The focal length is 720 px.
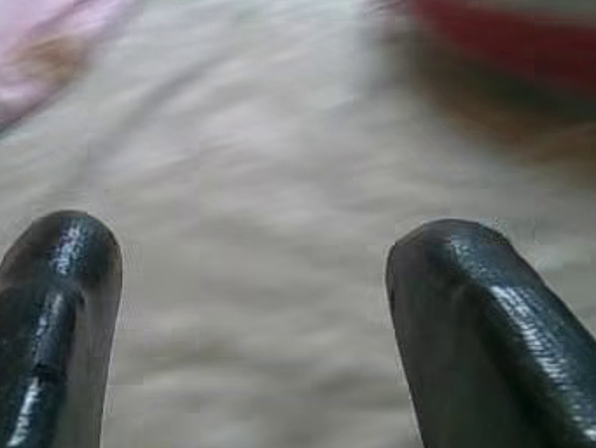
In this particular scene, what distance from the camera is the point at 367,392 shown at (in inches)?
15.97

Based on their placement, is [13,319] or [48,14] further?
[48,14]

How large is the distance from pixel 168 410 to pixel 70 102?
0.33 m

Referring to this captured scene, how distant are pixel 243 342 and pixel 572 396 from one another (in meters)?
0.36

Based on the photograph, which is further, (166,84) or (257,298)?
(166,84)

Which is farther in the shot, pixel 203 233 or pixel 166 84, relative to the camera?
pixel 166 84

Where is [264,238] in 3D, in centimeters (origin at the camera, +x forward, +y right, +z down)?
(49.7, -2.5, 1.1)

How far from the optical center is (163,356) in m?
0.40

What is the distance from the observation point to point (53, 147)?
1.745 ft

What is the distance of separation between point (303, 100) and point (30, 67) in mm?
251

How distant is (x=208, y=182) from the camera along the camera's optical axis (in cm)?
53.7

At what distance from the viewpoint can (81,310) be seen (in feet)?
0.24

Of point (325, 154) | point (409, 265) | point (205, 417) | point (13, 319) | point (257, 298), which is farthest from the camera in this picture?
point (325, 154)

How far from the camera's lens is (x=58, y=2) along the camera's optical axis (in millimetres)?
687

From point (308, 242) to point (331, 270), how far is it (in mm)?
31

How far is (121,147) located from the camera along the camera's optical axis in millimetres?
552

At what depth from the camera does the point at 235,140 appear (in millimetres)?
592

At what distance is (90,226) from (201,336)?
32.6 centimetres

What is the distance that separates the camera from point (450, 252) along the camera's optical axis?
0.09 m

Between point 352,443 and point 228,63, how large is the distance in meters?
0.44

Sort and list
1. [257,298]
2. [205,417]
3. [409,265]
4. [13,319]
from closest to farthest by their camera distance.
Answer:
[13,319] < [409,265] < [205,417] < [257,298]

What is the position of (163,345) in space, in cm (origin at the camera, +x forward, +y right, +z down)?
(40.0, -7.9, 7.0)

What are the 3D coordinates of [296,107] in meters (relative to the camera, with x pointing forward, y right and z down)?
(0.658, -0.004, -0.108)
